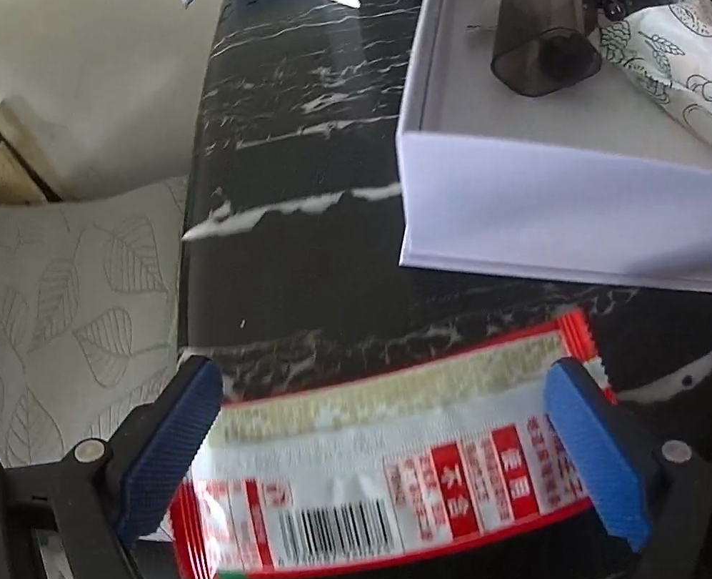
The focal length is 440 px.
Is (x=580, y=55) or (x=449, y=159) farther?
(x=580, y=55)

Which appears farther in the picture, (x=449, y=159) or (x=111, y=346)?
(x=111, y=346)

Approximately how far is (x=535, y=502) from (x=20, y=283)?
77.9 cm

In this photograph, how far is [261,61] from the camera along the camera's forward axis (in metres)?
0.237

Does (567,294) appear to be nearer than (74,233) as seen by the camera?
Yes

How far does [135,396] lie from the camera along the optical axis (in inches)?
19.68

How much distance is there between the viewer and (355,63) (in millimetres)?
221

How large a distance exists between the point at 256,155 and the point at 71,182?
72.4 centimetres

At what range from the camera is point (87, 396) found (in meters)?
0.504

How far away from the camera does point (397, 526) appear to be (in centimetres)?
11.7

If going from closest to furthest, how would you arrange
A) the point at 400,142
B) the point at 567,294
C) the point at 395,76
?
the point at 400,142
the point at 567,294
the point at 395,76

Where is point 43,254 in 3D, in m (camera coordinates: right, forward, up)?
(-0.534, 0.610, 0.040)

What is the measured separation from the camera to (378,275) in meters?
0.164

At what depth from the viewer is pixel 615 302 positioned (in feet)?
0.467

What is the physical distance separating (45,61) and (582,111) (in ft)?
2.276

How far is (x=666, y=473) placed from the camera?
0.205 feet

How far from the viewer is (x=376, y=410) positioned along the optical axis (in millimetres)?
132

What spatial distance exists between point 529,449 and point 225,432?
96mm

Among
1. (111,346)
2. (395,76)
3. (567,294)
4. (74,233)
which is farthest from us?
(74,233)

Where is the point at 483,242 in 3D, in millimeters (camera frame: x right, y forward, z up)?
(42, 141, 15)

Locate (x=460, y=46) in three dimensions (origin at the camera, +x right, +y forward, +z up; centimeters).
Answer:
(5.4, 20.1, 12.7)

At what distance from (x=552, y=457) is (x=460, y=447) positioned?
2.9 centimetres

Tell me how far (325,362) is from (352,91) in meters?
0.139
